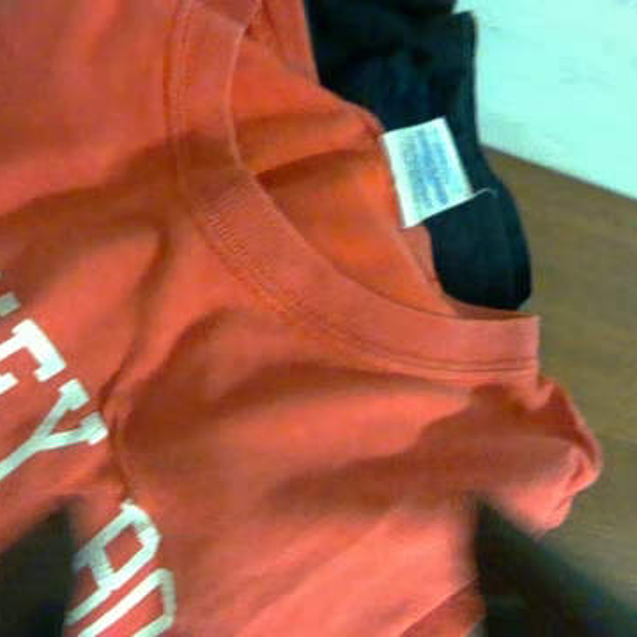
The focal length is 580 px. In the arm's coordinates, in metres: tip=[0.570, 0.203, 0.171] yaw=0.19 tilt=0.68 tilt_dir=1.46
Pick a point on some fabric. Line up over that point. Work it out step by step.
Fabric: pixel (395, 46)
Spot straight below the gripper: (206, 477)
Gap right in the picture: about 0.071 m
Gap up in the picture: about 0.170 m
Picture right, in the arm's axes = (cos(yaw), sin(yaw)) = (cos(0.19), sin(0.19)) = (0.982, 0.189)
Picture up, in the arm's axes = (-sin(yaw), cos(yaw)) = (-0.189, 0.982)
Move = gap right * picture right + gap up * picture up = 0.071 * (0.982, 0.189) + 0.170 * (-0.189, 0.982) = (0.038, 0.180) m
Goal = tip + move = (0.570, 0.203) + (0.038, 0.180) = (0.608, 0.383) m
Distance to move = sqrt(0.038^2 + 0.180^2) = 0.184 m
Already lined up (within 0.02 m)? 0.184 >= 0.02, so no
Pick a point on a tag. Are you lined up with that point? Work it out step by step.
Tag: pixel (430, 179)
Spot straight below the gripper: (206, 477)
Gap right in the picture: about 0.077 m
Gap up in the picture: about 0.106 m
Picture right, in the arm's axes = (cos(yaw), sin(yaw)) = (cos(0.19), sin(0.19)) = (0.982, 0.189)
Picture up, in the arm's axes = (-sin(yaw), cos(yaw)) = (-0.189, 0.982)
Move = gap right * picture right + gap up * picture up = 0.077 * (0.982, 0.189) + 0.106 * (-0.189, 0.982) = (0.056, 0.119) m
Goal = tip + move = (0.570, 0.203) + (0.056, 0.119) = (0.626, 0.322) m
Distance to move = sqrt(0.056^2 + 0.119^2) = 0.132 m
Lined up (within 0.02 m)? 0.132 >= 0.02, so no
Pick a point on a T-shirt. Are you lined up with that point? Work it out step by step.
T-shirt: pixel (92, 306)
Spot straight below the gripper: (206, 477)
Gap right in the picture: about -0.039 m
Gap up in the picture: about 0.053 m
Picture right, in the arm's axes = (cos(yaw), sin(yaw)) = (cos(0.19), sin(0.19)) = (0.982, 0.189)
Picture up, in the arm's axes = (-sin(yaw), cos(yaw)) = (-0.189, 0.982)
Move = gap right * picture right + gap up * picture up = -0.039 * (0.982, 0.189) + 0.053 * (-0.189, 0.982) = (-0.048, 0.045) m
Goal = tip + move = (0.570, 0.203) + (-0.048, 0.045) = (0.522, 0.248) m
Distance to move = sqrt((-0.048)^2 + 0.045^2) = 0.066 m
Lined up (within 0.02 m)? 0.066 >= 0.02, so no
